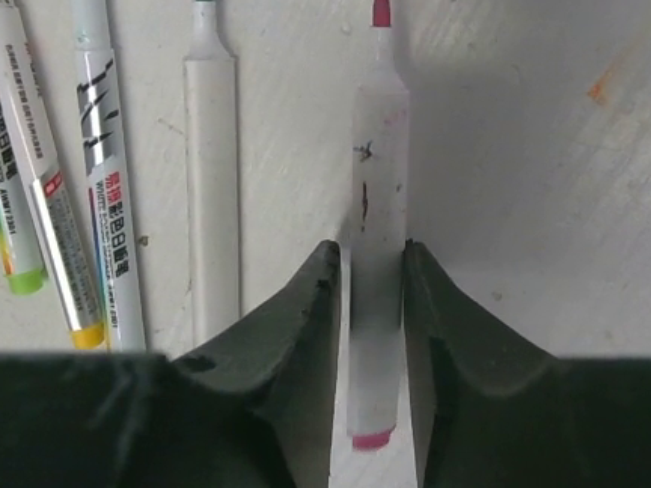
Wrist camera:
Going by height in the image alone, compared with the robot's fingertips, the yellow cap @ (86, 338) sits lower.
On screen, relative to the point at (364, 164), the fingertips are lower.
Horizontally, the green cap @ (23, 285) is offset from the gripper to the left.
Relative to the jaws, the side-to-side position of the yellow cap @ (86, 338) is 9cm left.
